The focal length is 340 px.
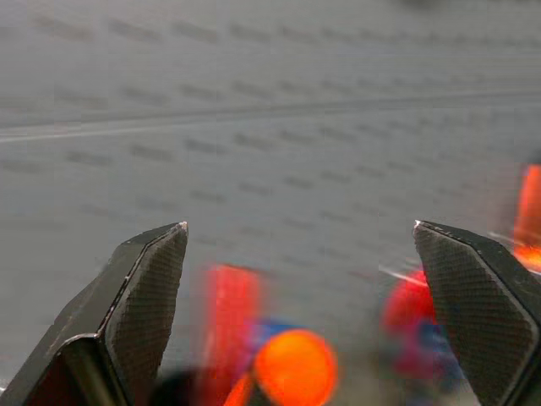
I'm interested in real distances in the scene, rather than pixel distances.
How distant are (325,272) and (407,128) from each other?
124 mm

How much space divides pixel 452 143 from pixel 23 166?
294 mm

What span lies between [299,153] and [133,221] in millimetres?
109

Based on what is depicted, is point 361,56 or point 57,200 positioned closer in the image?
point 57,200

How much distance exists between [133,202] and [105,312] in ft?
0.447

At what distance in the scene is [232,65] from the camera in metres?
0.187

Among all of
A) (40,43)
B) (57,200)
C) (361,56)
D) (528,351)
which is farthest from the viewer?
(361,56)

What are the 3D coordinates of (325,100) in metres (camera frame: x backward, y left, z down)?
(-0.214, -0.036, -0.068)

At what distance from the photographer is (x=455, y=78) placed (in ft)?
0.823

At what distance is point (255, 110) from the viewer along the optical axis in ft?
0.652

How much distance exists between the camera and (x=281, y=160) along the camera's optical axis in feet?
0.698

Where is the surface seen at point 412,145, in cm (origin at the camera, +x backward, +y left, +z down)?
(-25.3, -10.9, -4.6)

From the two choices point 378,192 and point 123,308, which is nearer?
point 123,308

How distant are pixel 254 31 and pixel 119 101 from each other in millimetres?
83

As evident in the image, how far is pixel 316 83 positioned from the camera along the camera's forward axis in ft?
0.687

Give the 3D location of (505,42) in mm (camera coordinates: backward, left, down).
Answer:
(-259, -186, -129)

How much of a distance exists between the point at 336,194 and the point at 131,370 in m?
0.191

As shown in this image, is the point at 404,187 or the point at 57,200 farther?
the point at 404,187

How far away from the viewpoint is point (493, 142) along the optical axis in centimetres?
29.1

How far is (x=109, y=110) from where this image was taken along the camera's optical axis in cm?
17.1

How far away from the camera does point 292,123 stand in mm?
210

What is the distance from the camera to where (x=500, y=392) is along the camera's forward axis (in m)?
0.066

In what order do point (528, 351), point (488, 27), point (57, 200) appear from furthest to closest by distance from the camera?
point (488, 27), point (57, 200), point (528, 351)
